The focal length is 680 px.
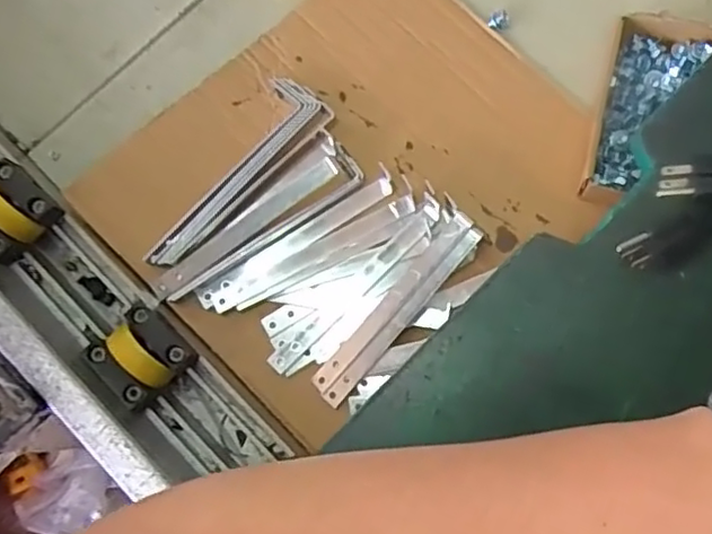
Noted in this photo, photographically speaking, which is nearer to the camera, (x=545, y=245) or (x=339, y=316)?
(x=545, y=245)

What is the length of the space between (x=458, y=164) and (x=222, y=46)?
0.712ft

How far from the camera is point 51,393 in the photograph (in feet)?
1.459

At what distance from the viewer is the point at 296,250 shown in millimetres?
520

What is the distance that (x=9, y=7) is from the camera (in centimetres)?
59.7

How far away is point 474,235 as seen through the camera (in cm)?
47.2

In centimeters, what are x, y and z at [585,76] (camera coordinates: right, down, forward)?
(18.0, -14.9, 51.1)

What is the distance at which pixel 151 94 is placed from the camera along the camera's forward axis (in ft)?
1.872

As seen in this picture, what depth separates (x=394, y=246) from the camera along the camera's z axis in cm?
50.8

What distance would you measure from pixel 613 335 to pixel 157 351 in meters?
0.294

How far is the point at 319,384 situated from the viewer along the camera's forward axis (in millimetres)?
495

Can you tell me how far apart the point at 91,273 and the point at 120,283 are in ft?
0.093

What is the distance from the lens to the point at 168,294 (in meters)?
0.522

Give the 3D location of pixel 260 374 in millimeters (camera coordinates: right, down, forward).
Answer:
(-64, 76, 504)

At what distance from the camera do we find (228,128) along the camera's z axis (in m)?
0.560

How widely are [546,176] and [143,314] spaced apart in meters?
0.300

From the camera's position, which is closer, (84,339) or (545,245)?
(545,245)

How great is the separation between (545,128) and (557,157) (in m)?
0.025

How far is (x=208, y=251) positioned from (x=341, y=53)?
0.188 metres

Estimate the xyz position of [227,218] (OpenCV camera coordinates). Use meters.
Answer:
(-0.090, -0.036, 0.522)
